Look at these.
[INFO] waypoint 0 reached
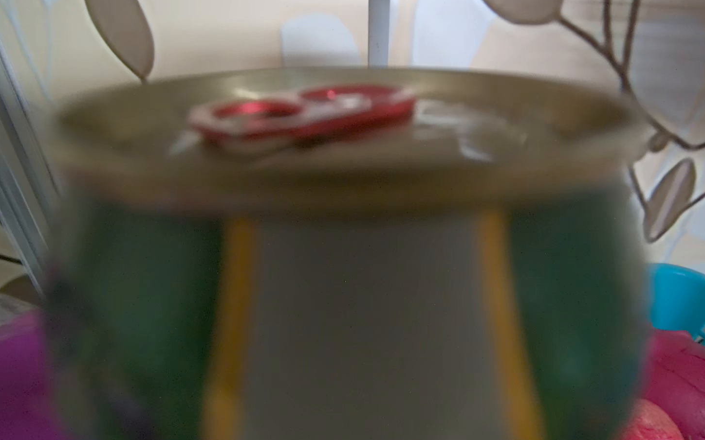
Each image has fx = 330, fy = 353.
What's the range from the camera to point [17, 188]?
30.5 cm.
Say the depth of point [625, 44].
24.8 cm.
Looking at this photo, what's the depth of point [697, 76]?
25.4 cm.
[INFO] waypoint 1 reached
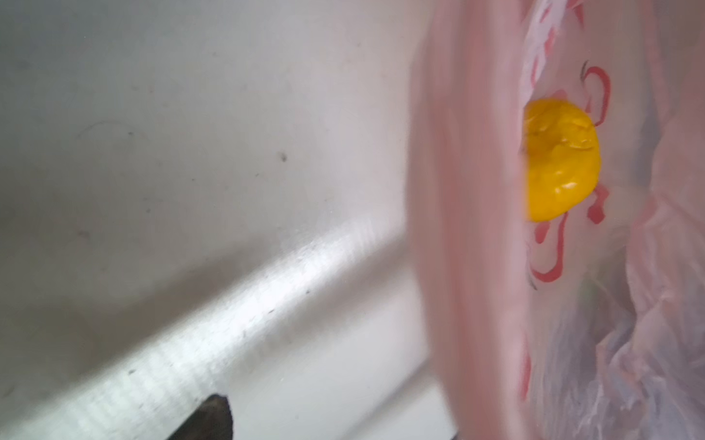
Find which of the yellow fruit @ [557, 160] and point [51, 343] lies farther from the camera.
The yellow fruit @ [557, 160].
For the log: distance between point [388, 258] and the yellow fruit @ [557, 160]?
10.5 cm.
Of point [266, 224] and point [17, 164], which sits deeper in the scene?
Point [266, 224].
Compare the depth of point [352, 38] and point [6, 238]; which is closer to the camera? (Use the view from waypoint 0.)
Point [352, 38].
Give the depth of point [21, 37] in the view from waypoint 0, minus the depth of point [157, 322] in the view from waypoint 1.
15.4 cm.
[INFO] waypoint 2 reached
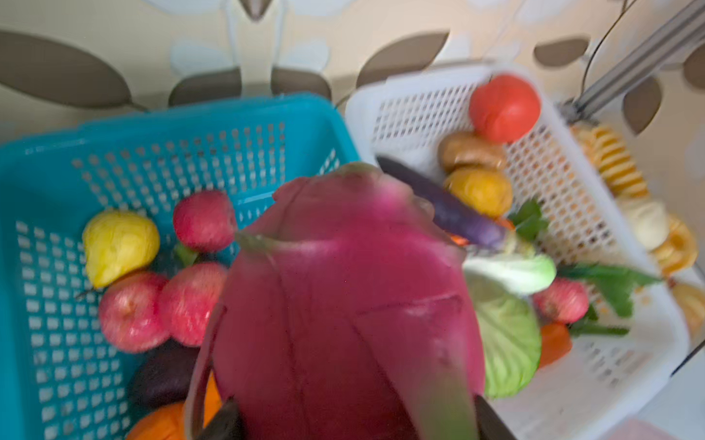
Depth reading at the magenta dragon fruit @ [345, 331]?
7.5 cm.
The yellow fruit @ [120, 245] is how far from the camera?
26.2 cm.
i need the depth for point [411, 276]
8.2 cm.
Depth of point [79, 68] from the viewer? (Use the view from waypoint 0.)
28.1 cm.
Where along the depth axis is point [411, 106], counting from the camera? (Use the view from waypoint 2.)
36.7 cm.
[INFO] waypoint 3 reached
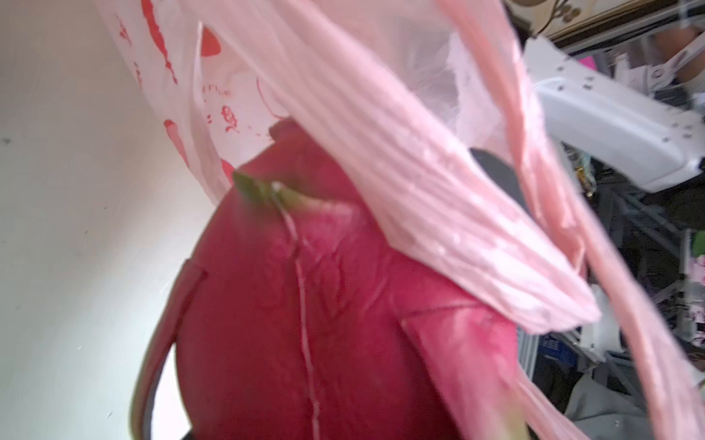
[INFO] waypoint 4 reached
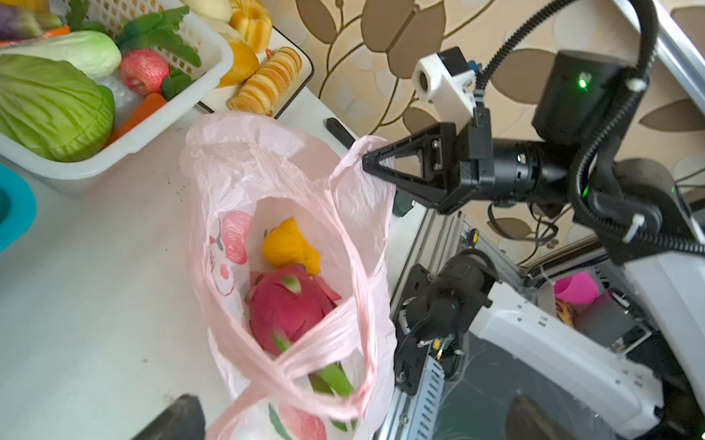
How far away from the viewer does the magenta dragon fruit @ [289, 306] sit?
32.7 cm.
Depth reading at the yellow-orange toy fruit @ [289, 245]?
39.0 cm.
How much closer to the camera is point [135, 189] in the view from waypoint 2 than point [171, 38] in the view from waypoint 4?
12.4 cm.
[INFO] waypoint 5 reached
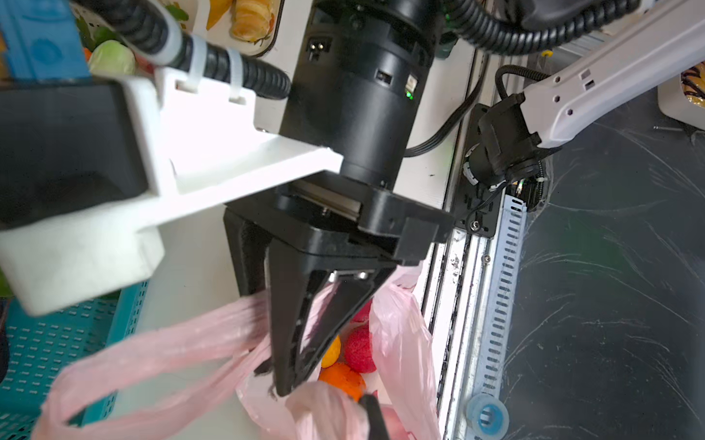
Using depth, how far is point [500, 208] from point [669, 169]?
31.9 cm.
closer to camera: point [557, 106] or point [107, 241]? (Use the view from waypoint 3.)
Point [107, 241].
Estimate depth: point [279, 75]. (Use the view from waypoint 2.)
35.2 cm.
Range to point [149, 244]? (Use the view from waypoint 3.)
24.3 cm.
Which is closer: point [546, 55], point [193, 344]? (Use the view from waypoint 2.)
Point [193, 344].
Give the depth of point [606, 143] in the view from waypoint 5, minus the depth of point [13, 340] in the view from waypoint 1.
44.7 cm.
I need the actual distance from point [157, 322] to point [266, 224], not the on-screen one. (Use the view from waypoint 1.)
5.2 cm.
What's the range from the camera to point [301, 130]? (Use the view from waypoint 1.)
14.2 cm.
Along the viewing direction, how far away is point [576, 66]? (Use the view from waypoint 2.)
51.5 cm.
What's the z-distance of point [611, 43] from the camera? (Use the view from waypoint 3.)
53.9 cm.
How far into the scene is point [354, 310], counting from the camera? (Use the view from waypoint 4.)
23.7 cm.
